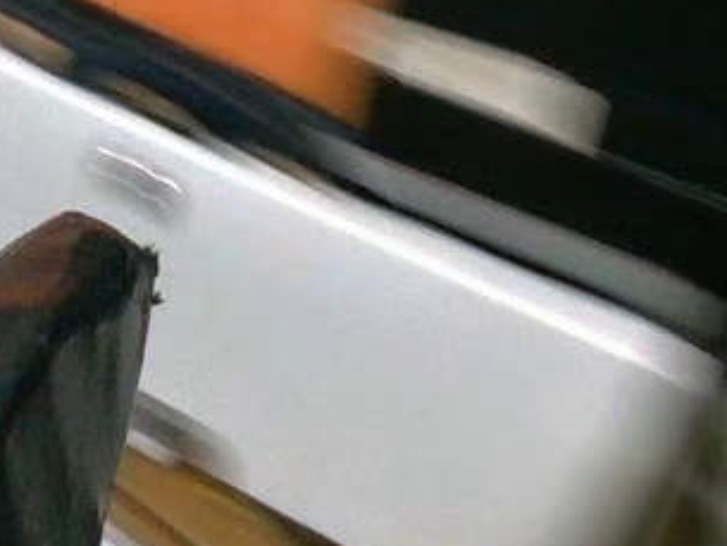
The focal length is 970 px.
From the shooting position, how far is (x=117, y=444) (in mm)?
96

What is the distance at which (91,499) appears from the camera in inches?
3.46

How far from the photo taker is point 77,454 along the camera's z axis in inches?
3.17

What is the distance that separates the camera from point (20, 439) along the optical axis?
2.66 inches
